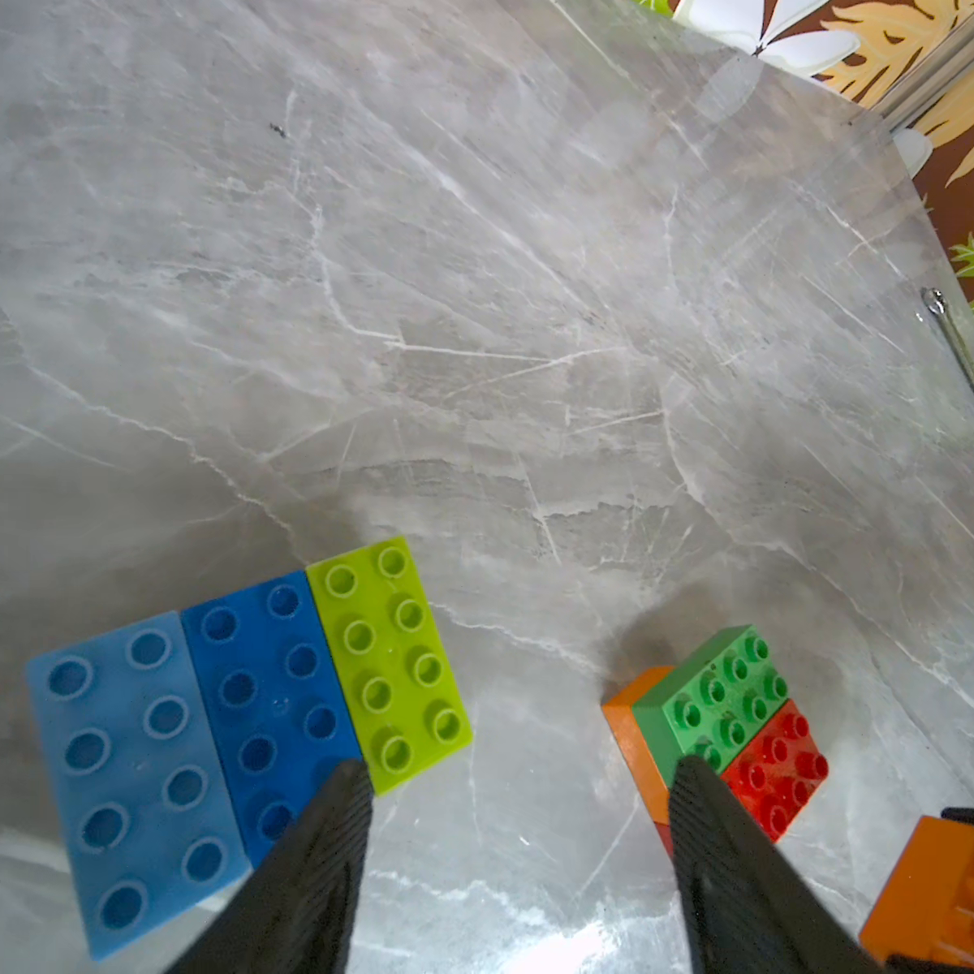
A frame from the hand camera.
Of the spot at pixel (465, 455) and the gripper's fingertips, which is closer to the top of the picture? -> The spot at pixel (465, 455) is closer to the top edge than the gripper's fingertips.
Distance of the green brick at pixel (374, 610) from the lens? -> It's 16 cm away.
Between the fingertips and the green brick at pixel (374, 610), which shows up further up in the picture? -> The green brick at pixel (374, 610) is further up in the picture.
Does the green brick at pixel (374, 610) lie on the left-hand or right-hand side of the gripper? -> Going by the photo, left.
